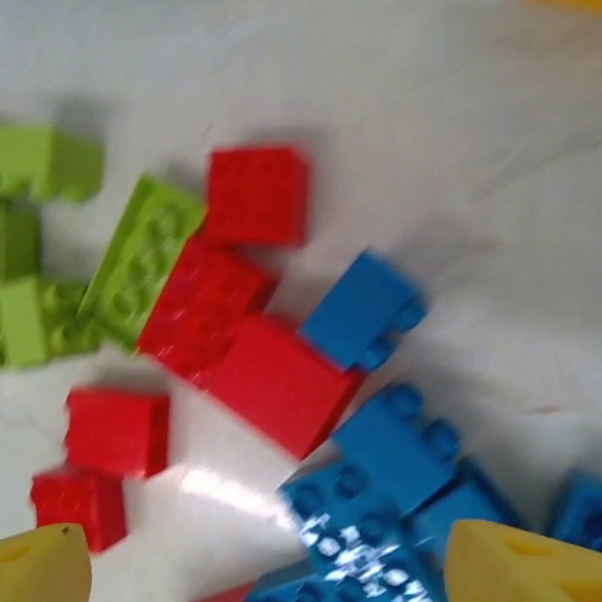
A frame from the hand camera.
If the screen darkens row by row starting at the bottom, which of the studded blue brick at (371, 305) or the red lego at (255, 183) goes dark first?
The studded blue brick.
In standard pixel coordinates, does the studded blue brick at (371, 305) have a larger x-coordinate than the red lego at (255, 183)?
Yes.
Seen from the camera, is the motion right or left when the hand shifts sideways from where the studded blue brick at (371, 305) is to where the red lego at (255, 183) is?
Left.
